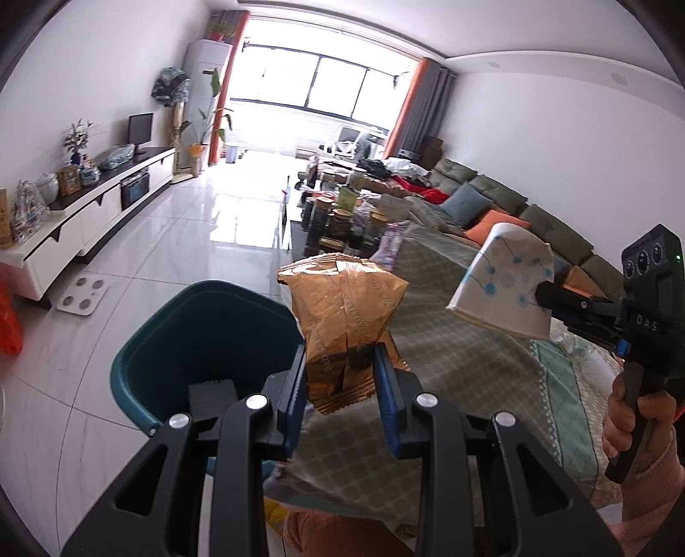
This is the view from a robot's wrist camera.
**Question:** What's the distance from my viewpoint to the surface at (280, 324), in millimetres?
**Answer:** 298 mm.

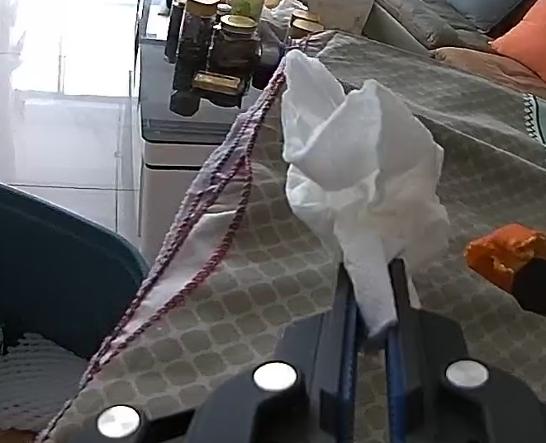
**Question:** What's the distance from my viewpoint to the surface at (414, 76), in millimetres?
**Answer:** 419 mm.

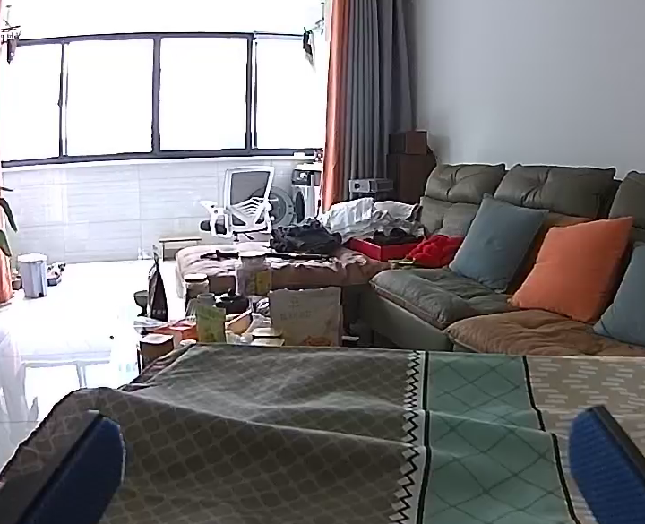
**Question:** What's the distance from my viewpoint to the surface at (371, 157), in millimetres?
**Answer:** 3806 mm.

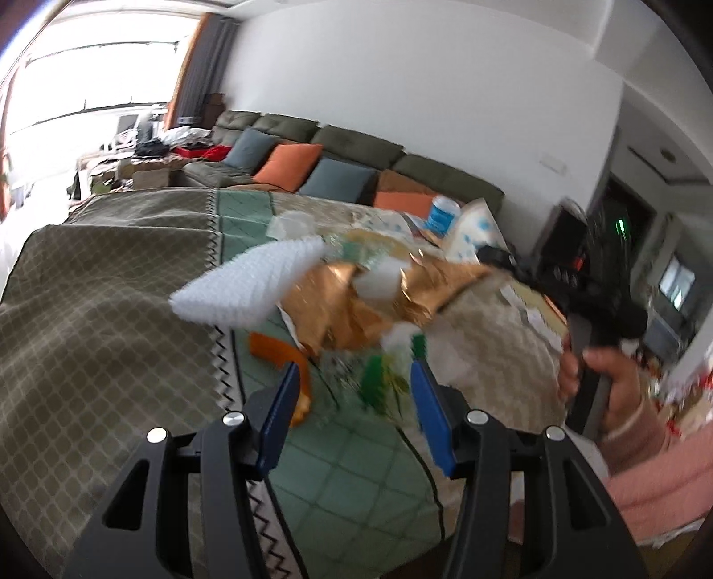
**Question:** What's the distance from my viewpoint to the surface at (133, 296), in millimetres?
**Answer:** 129 mm.

